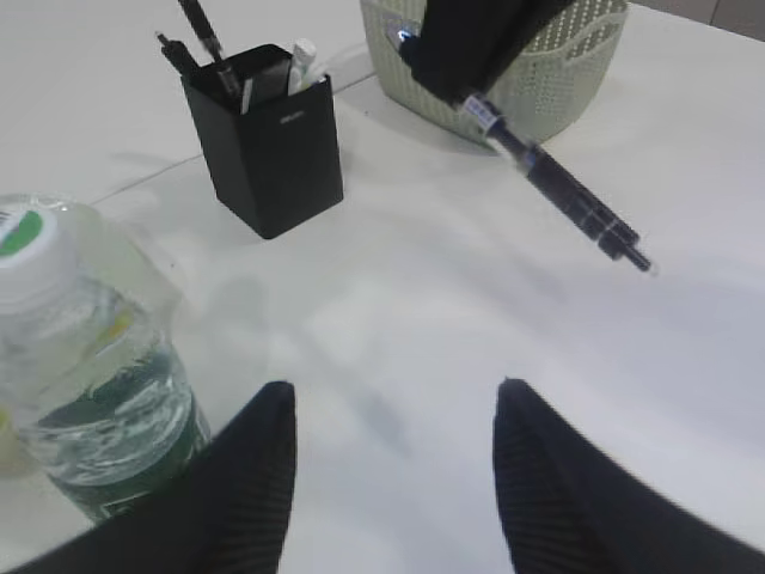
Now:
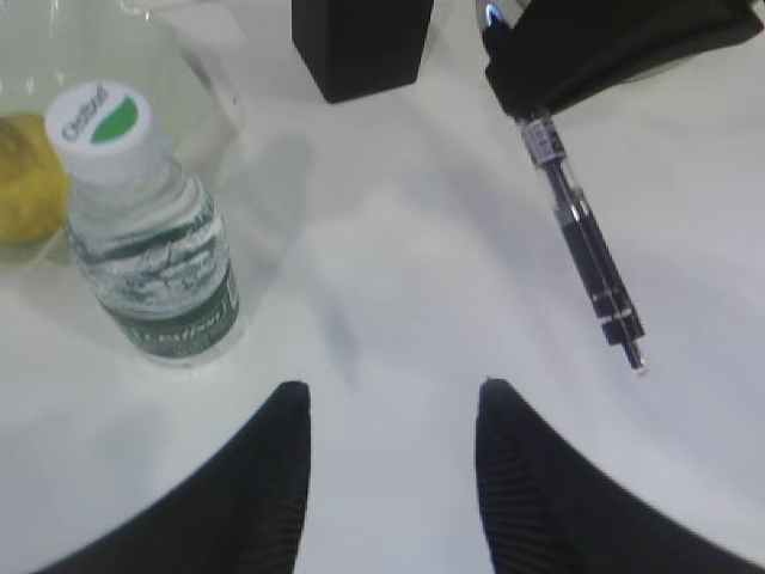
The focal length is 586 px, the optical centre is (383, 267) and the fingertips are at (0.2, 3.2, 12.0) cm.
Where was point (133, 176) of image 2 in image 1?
[52, 297]
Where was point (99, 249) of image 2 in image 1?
[36, 405]
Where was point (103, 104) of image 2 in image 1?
[4, 224]
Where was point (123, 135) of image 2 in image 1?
[30, 243]
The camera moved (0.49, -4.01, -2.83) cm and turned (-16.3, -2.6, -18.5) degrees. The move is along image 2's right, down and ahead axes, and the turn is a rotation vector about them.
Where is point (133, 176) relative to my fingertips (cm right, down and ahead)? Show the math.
In image 1: (52, 297)
Lens distortion: small
With the camera's turn undone = (52, 297) rotated by (16.3, 2.6, 18.5) degrees = (105, 25)
Disparity in y = 25 - 176 = -151 px
Pixels from centre = 25 - 267 = -242 px
Depth = (focal length * move down - pixels from centre * move ahead) / disparity = (586 * (-4.01) - (-242) * (-2.83)) / (-151) = (-2349.86 - 684.86) / (-151) = -3034.72 / (-151) = 20.1 cm
Right of the camera = (x - centre x) * depth / focal length = (133 - 383) * 20.1 / 586 = -8.6 cm
Down from the camera = (y - centre y) * depth / focal length = (176 - 267) * 20.1 / 586 = -3.1 cm
Offset = (right, down, depth) - fingertips = (-8.6, -3.1, 20.1) - (0.2, 3.2, 12.0) = (-8.8, -6.3, 8.1) cm
Would closing now pinch that exact spot? no
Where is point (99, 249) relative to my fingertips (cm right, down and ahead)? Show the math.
In image 1: (36, 405)
Lens distortion: small
With the camera's turn undone = (36, 405) rotated by (16.3, 2.6, 18.5) degrees = (72, 128)
Disparity in y = 128 - 249 = -121 px
Pixels from centre = 128 - 267 = -139 px
Depth = (focal length * move down - pixels from centre * move ahead) / disparity = (586 * (-4.01) - (-139) * (-2.83)) / (-121) = (-2349.86 - 393.37) / (-121) = -2743.23 / (-121) = 22.7 cm
Right of the camera: about -10.8 cm
Down from the camera: about -0.7 cm
Offset = (right, down, depth) - fingertips = (-10.8, -0.7, 22.7) - (0.2, 3.2, 12.0) = (-11.0, -3.9, 10.7) cm
Would closing now pinch that exact spot? no
